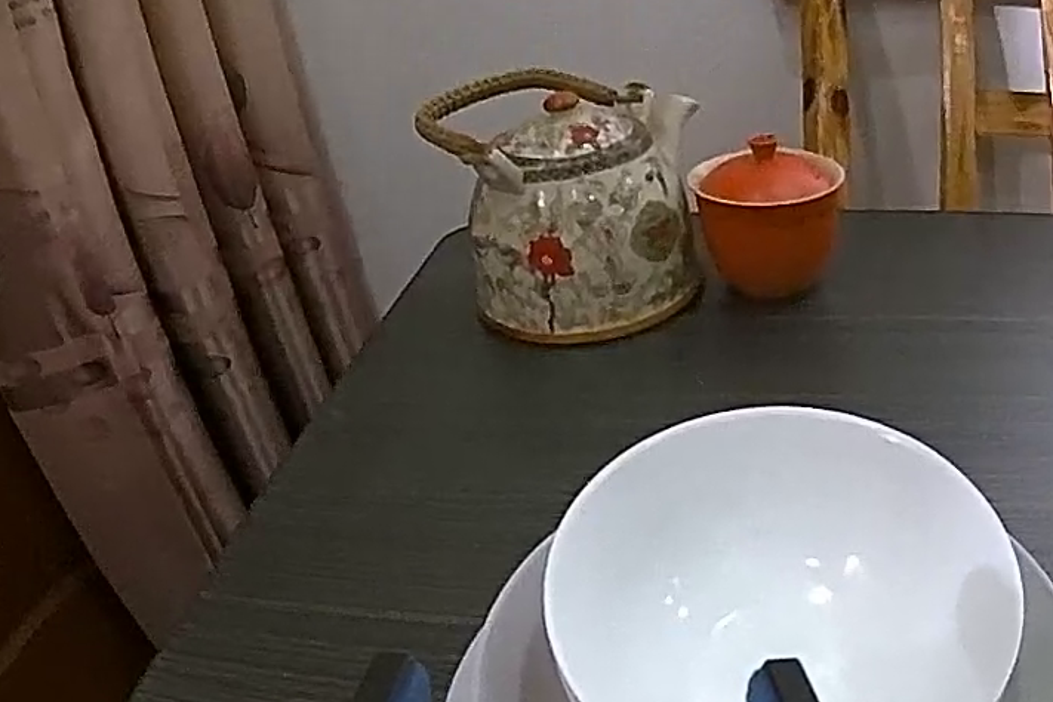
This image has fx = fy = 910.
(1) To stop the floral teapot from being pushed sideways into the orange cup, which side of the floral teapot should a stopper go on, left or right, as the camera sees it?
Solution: Right
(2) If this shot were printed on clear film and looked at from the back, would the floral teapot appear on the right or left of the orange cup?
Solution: Right
